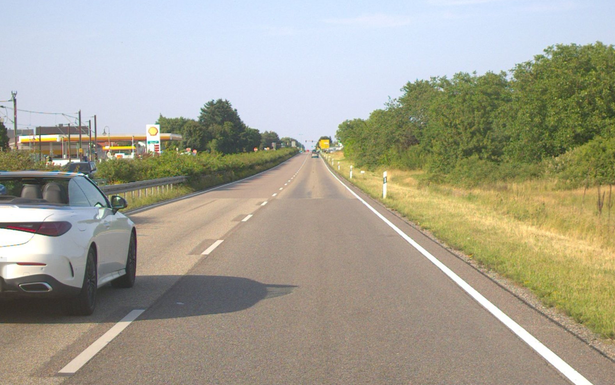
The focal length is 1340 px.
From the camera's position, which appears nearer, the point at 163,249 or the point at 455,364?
the point at 455,364

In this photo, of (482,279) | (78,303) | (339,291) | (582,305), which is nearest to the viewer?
(78,303)

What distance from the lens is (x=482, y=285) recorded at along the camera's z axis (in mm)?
16075

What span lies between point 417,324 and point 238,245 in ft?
36.4

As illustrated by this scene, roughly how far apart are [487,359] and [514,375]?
0.58 m

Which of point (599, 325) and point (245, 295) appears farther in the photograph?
point (245, 295)

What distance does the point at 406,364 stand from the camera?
9866 millimetres

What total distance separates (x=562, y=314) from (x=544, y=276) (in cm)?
365

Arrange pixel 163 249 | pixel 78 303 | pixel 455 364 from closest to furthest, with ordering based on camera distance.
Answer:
pixel 455 364 < pixel 78 303 < pixel 163 249

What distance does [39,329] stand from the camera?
468 inches

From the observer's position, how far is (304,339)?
11.3 metres

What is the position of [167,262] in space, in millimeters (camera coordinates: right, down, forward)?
(-2007, 996, 19191)

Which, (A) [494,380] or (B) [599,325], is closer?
(A) [494,380]

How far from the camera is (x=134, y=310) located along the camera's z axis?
43.7 feet

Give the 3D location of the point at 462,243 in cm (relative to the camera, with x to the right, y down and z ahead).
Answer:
(277, 91, 2394)

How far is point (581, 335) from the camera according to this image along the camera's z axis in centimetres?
1179

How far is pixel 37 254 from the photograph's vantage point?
35.9ft

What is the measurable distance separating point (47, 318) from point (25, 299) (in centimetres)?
69

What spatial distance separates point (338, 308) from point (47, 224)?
345cm

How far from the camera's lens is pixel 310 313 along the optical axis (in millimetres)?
13099

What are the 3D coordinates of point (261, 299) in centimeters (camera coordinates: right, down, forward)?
(-49, 114, 1441)

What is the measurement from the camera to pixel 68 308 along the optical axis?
11454 mm

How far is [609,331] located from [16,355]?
16.8 feet
